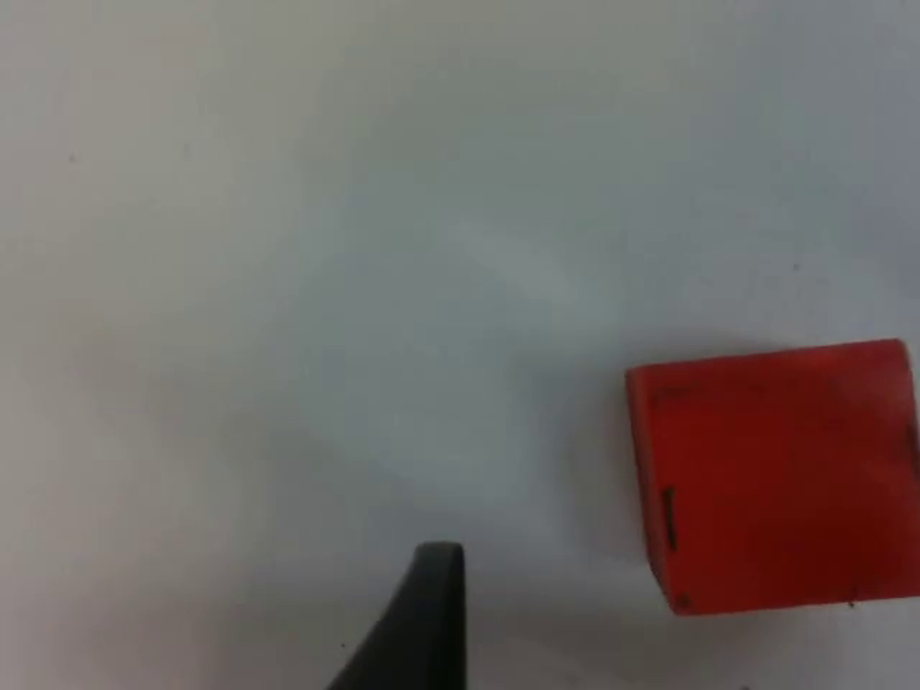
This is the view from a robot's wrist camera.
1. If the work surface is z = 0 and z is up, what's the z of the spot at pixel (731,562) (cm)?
around 5.0 centimeters
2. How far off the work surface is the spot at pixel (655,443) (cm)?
around 4.9 centimeters
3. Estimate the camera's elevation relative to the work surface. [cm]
around 22.3 centimeters
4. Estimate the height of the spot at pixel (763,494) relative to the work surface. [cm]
around 5.0 centimeters
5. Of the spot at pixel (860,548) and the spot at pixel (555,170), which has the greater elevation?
the spot at pixel (860,548)
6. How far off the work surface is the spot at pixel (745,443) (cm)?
around 5.0 centimeters
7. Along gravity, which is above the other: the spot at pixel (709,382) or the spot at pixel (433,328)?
the spot at pixel (709,382)
